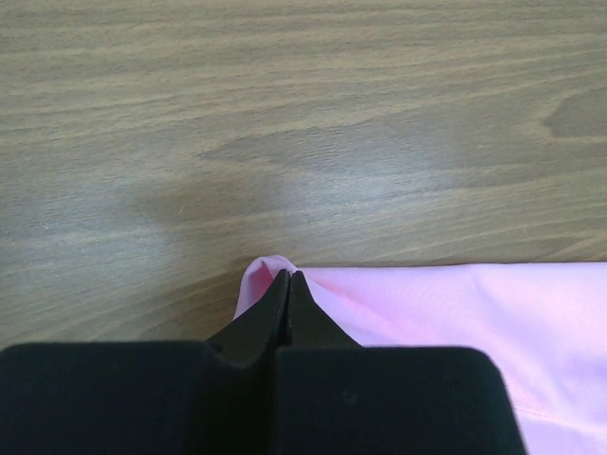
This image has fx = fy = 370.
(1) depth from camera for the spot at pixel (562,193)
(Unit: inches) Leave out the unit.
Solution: 8
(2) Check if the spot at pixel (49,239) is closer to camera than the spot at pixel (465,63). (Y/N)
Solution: Y
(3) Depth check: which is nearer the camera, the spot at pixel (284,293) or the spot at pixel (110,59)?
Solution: spot at pixel (284,293)
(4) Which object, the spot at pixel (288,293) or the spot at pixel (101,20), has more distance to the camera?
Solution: spot at pixel (101,20)
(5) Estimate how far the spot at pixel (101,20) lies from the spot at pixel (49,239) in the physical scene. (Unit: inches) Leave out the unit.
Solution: 4
